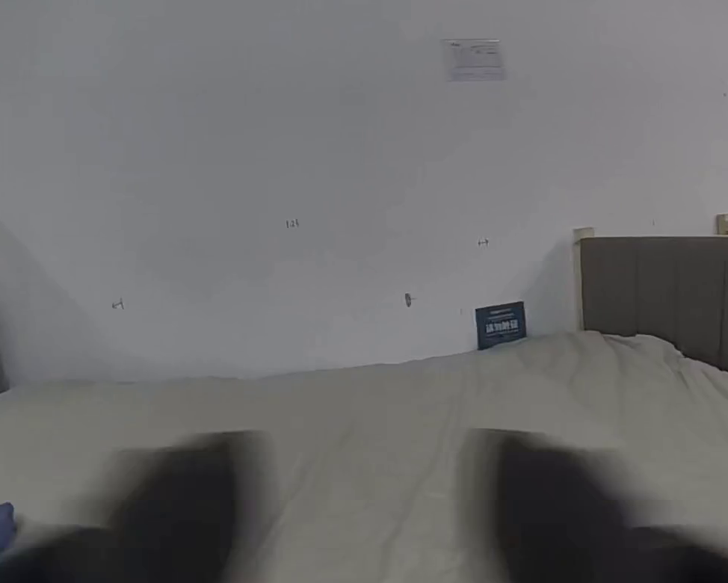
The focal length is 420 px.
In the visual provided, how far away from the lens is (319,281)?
4.400 feet

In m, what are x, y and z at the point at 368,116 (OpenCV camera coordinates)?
(0.016, -0.564, 1.297)

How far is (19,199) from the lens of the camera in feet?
4.069

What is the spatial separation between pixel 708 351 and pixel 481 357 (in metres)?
0.632

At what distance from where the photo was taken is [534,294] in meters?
1.397

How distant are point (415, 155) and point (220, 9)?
2.868 ft

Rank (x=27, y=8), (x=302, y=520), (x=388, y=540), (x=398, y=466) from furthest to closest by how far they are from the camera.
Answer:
1. (x=27, y=8)
2. (x=398, y=466)
3. (x=302, y=520)
4. (x=388, y=540)

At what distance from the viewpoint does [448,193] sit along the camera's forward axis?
1341 mm

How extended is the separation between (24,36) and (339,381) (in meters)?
1.847

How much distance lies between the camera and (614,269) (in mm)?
1089

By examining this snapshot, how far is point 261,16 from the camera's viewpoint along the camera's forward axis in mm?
1231

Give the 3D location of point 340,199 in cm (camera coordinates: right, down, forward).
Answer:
(-7.5, -29.2, 132.0)

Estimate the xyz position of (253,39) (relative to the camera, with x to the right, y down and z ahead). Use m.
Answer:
(-0.377, -0.848, 1.240)

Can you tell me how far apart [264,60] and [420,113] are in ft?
1.818

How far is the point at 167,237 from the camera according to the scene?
4.247 feet

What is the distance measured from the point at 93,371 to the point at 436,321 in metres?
1.228

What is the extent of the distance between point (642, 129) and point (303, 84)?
131.6 cm

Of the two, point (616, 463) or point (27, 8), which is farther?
point (27, 8)

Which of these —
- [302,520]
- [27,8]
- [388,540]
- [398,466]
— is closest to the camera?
[388,540]

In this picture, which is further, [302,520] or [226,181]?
[226,181]

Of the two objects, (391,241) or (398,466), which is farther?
(391,241)

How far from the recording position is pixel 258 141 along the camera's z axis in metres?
1.282

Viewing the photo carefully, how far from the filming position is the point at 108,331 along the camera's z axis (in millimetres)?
1311
